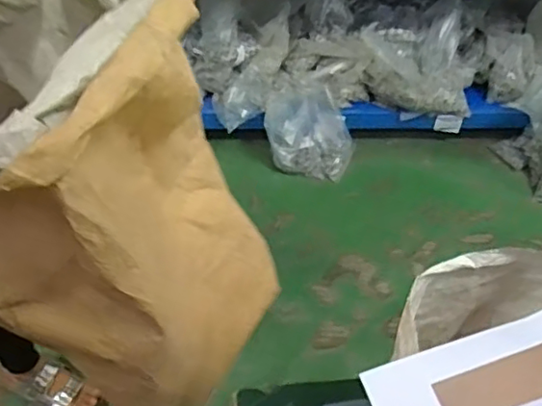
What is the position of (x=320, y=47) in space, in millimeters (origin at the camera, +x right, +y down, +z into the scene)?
(147, -463, 1815)

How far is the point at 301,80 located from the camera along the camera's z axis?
1816 millimetres

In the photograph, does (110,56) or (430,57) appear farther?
(430,57)

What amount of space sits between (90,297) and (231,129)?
3.895 feet

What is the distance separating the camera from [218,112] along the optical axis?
1774mm

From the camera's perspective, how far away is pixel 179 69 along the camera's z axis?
0.578 m

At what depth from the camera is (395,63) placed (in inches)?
70.59

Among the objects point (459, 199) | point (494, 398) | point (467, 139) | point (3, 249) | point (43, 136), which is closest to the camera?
point (494, 398)

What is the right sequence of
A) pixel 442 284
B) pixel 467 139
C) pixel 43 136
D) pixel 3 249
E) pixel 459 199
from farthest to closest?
pixel 467 139 > pixel 459 199 > pixel 442 284 > pixel 3 249 > pixel 43 136

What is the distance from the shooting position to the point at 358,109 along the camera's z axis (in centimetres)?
181.0

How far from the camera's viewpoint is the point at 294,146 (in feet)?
5.772

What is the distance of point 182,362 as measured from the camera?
70.8 centimetres

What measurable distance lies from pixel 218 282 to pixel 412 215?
947mm

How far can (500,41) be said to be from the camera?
1853 millimetres

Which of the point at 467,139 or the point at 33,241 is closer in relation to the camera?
the point at 33,241

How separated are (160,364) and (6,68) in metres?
0.350

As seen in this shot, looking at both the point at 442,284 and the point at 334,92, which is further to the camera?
the point at 334,92

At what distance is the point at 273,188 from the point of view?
1.728 m

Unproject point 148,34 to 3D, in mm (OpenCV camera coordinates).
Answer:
(-98, -135, 492)

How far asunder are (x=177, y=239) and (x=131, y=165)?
14.6cm

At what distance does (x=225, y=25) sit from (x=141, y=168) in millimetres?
1189

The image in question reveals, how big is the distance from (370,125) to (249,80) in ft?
1.270

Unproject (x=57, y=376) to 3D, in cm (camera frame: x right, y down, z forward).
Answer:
(-42.9, 35.0, 120.7)
